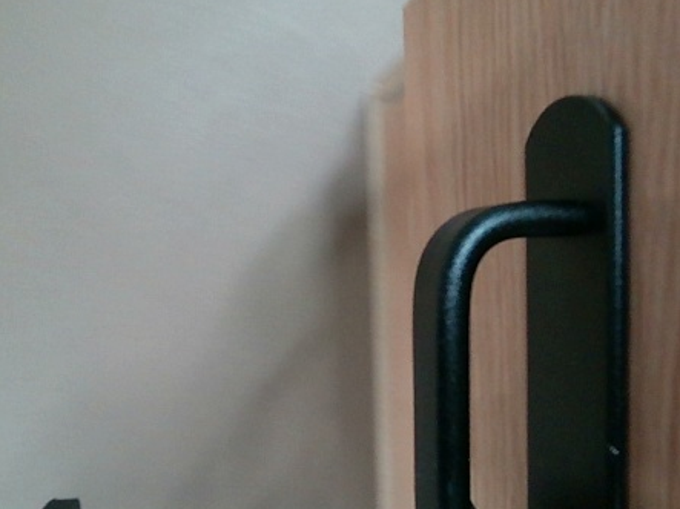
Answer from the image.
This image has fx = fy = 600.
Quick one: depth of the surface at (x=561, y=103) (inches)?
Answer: 5.7 in from the camera.
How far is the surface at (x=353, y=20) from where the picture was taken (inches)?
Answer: I'd say 14.7 in.
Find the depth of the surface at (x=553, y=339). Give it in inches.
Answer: 5.7 in or so.
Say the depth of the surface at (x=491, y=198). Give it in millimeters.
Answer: 177 mm.
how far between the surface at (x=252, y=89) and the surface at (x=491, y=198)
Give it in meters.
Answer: Just about 0.221 m.
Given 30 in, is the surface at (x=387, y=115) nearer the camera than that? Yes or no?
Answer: Yes.
